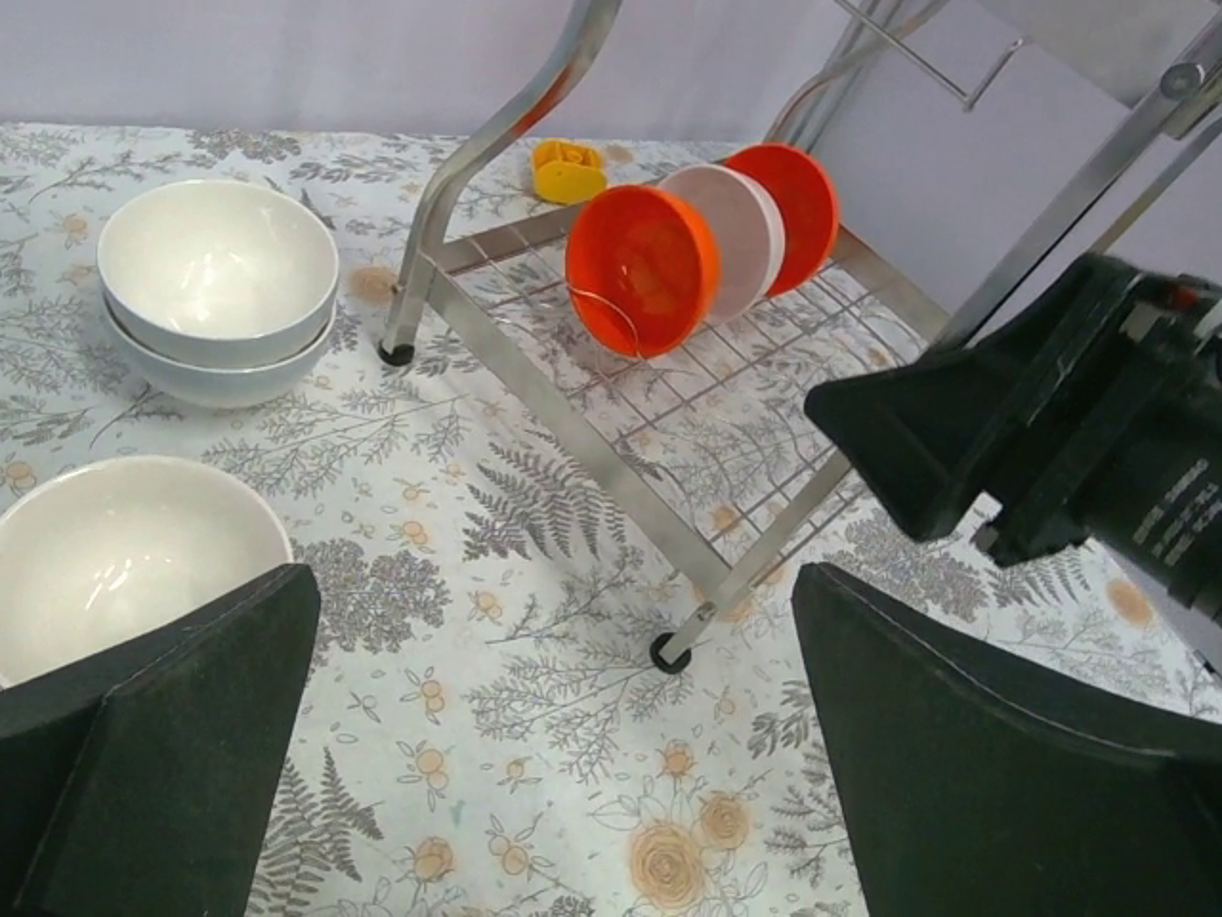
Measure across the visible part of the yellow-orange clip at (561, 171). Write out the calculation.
Actual span ~ 5.8 cm
Endpoints: (533, 171), (602, 171)
Span in pixels = 602 - 533 = 69 px
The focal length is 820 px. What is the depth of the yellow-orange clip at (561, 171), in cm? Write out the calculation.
Depth = focal length * actual span / span in pixels = 820 * 5.8 / 69 = 68.9 cm
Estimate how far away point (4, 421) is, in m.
0.430
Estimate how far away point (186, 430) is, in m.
0.462
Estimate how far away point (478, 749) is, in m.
0.408
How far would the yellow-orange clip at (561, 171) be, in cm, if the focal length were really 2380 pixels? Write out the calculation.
Depth = focal length * actual span / span in pixels = 2380 * 5.8 / 69 = 200.1 cm
